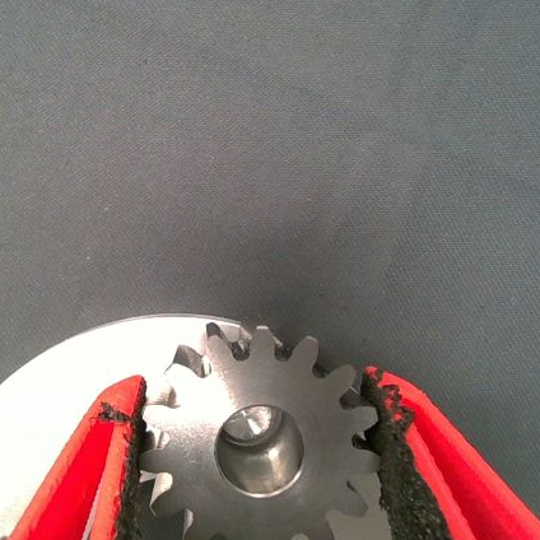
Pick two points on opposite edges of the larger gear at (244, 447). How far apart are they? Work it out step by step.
True size ≈ 3.5 cm
Opposite edges: (157, 445), (367, 451)
Size in the image = √((367 − 157)² + (451 − 445)²) = 210 px
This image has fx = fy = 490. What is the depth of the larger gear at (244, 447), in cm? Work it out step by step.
Depth = focal length × true size / size in the image = 490 × 3.5 / 210 = 8.2 cm
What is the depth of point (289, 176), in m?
0.139
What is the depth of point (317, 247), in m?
0.138
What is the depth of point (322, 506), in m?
0.079
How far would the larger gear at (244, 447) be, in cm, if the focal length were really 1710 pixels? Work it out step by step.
Depth = focal length × true size / size in the image = 1710 × 3.5 / 210 = 28.5 cm
